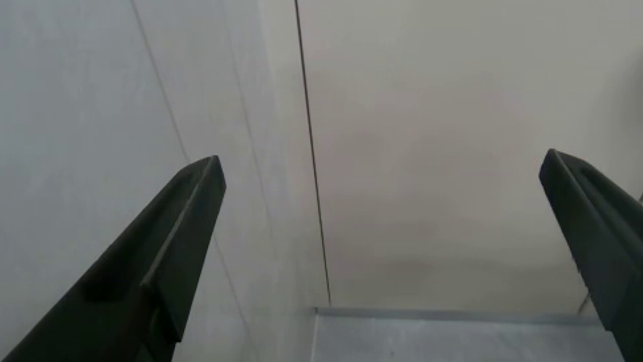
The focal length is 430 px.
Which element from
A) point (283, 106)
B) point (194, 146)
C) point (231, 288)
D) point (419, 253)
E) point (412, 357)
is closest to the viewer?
point (194, 146)

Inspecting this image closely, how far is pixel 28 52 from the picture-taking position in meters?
0.14

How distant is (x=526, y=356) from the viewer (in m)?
0.73

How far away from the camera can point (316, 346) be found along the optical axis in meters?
0.77

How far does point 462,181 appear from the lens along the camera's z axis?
50.4 centimetres

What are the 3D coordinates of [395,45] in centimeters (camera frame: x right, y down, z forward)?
(7.0, -12.6, 40.1)

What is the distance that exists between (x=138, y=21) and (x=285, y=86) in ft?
0.82

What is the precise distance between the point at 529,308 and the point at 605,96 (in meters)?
0.39

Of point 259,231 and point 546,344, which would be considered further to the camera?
point 546,344

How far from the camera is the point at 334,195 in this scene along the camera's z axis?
53.2cm

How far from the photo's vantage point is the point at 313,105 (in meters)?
0.45

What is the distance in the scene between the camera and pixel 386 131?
1.527 feet

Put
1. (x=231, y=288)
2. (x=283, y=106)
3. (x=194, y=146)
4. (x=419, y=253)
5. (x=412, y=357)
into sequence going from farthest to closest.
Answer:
(x=412, y=357) > (x=419, y=253) > (x=283, y=106) > (x=231, y=288) > (x=194, y=146)

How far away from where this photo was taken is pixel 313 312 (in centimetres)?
75.9

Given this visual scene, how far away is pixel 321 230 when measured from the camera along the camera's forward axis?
573mm

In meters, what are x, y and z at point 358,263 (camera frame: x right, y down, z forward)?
(0.054, 0.117, 0.616)

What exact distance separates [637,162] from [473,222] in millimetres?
197

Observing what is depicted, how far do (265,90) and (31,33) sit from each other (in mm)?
276

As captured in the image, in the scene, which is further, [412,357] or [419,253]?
[412,357]

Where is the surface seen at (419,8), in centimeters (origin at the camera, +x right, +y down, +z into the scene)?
(8.6, -15.2, 37.6)

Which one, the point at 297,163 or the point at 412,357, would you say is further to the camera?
the point at 412,357

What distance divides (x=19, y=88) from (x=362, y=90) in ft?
1.09

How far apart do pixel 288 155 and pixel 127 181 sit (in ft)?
1.00
